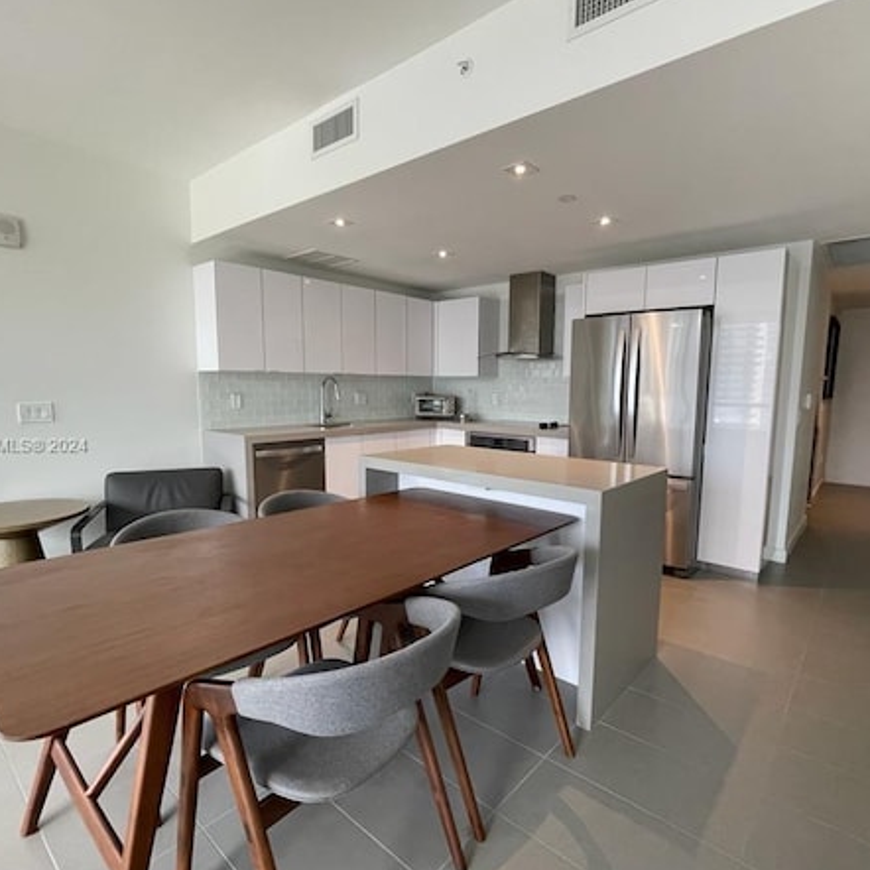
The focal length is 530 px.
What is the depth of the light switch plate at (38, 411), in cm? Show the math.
Endpoints: (16, 413), (55, 412)
Actual span ≈ 23.2 cm
Span in pixels = √((55 − 16)² + (413 − 412)²) = 39 px
Depth = focal length × actual span ÷ span in pixels = 530 × 23.2 ÷ 39 = 315.3 cm
